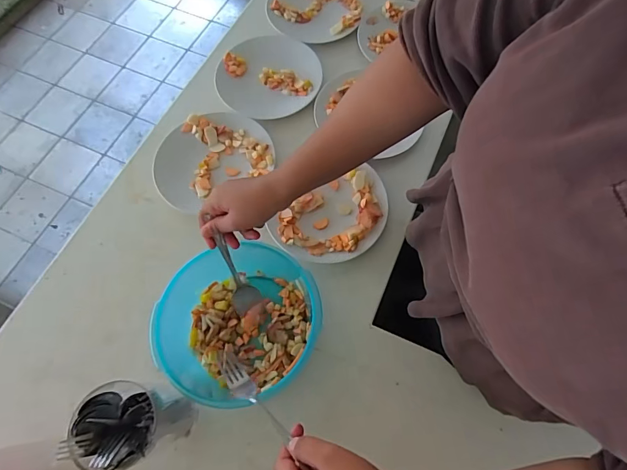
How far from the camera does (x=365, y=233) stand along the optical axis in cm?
62.9

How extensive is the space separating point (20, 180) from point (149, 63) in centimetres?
69.5

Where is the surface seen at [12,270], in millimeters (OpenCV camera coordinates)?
(-1015, 115, 1442)

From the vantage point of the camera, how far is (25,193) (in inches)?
60.36

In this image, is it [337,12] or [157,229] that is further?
[337,12]

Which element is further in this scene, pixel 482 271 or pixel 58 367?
pixel 58 367

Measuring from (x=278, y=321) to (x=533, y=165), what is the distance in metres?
0.450

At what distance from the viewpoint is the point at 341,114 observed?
406 millimetres

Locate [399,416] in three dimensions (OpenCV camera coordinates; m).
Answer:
(0.122, 0.250, 0.559)

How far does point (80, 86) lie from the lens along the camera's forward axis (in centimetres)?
170.6

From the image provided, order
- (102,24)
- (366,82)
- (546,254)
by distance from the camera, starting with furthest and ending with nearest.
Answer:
(102,24) → (366,82) → (546,254)

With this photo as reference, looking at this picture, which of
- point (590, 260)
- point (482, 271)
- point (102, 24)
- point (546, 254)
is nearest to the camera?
point (590, 260)

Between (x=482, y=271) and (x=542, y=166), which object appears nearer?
(x=542, y=166)

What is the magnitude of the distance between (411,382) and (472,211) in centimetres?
38.2

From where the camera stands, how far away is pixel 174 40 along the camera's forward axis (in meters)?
1.807

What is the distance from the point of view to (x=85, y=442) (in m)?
0.422

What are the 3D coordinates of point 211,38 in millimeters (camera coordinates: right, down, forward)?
(-463, -913, 1806)

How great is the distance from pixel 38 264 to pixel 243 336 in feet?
3.901

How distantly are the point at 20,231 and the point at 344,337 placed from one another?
4.628 ft

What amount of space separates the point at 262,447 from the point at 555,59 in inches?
21.72

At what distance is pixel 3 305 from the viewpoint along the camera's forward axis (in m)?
1.417

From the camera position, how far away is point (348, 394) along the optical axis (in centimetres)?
56.8

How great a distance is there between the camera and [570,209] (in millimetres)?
199
